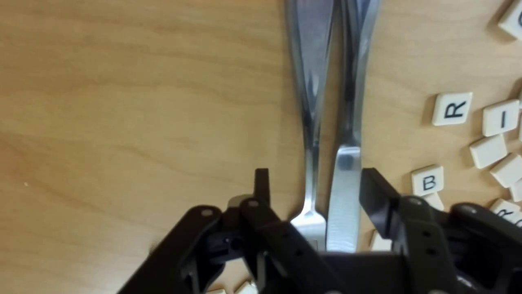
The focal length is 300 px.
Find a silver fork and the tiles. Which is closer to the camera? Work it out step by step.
Silver fork: pixel (311, 123), depth ≈ 16.4 cm
Tiles: pixel (489, 151), depth ≈ 18.5 cm
Comparison: 16.4 < 18.5
Closer: silver fork
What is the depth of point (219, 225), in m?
0.113
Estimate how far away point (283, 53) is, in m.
0.151
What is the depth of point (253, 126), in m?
0.167
